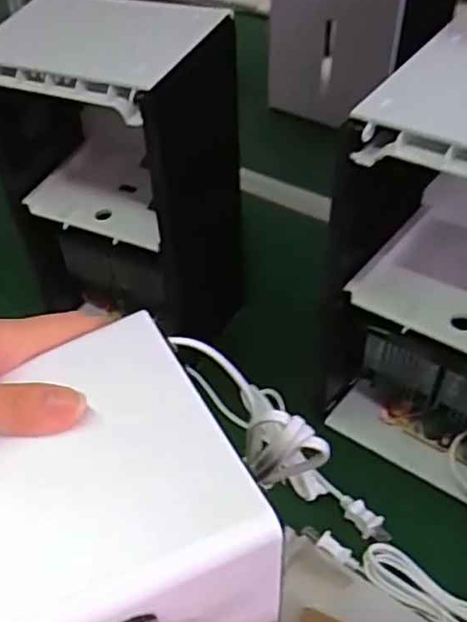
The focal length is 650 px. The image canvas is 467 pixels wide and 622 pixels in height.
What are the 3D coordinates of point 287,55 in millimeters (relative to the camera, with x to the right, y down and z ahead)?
(68, -380, 1125)

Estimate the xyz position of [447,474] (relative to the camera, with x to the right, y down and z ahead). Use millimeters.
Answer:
(203, 166, 662)

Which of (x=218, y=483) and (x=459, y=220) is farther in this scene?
(x=459, y=220)

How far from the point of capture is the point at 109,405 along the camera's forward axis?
0.933 ft

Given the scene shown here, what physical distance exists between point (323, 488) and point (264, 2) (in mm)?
1080

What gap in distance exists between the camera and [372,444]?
692mm

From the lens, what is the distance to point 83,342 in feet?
1.04

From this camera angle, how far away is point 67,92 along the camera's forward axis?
55.9cm

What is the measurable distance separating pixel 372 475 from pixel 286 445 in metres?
0.35

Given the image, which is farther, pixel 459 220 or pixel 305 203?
pixel 305 203

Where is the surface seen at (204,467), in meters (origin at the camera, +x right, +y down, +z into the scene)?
(-0.013, 0.066, 0.263)

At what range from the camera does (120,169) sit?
76.1 cm

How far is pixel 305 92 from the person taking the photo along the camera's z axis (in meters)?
1.15

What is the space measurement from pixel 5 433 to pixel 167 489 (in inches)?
3.07

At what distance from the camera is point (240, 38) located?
1.36 metres

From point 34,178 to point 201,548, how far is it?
561mm

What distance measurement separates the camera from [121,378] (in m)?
0.30

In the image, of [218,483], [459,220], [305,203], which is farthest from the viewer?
[305,203]

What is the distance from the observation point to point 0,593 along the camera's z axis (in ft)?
0.75

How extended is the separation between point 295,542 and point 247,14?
1139 mm

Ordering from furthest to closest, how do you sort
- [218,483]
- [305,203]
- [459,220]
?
1. [305,203]
2. [459,220]
3. [218,483]

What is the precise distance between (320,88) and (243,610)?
96.9 centimetres
